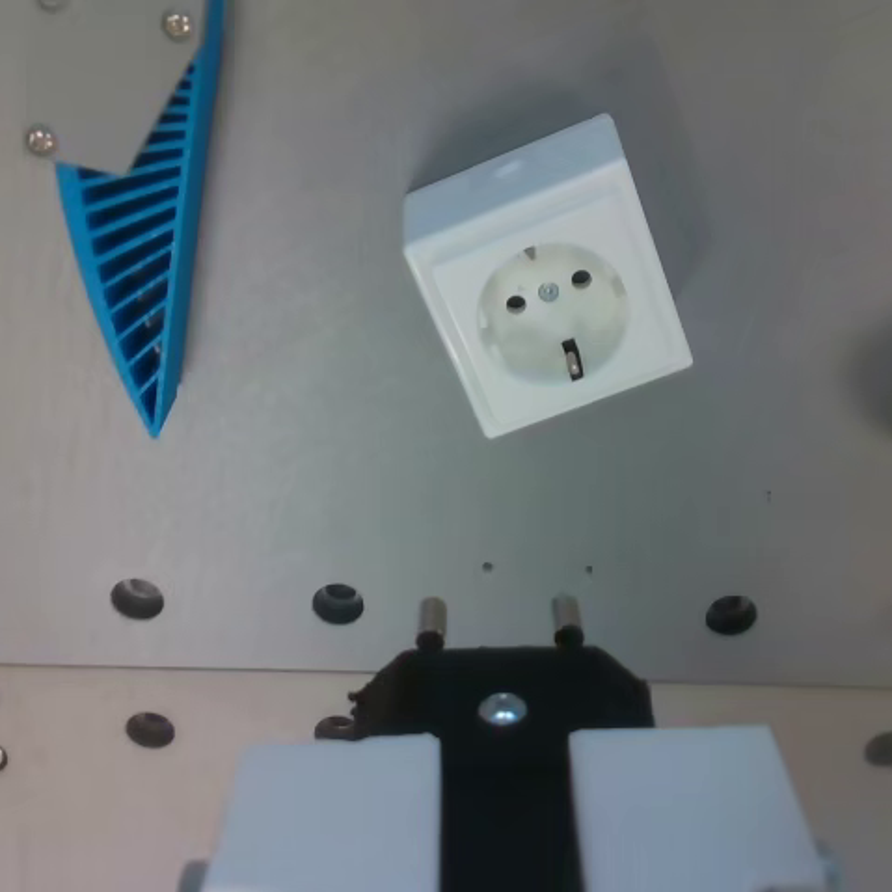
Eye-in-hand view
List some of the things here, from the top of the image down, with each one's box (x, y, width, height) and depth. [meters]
- blue plastic part: [56, 0, 169, 438]; 0.307 m
- white power socket: [404, 115, 289, 323]; 0.304 m

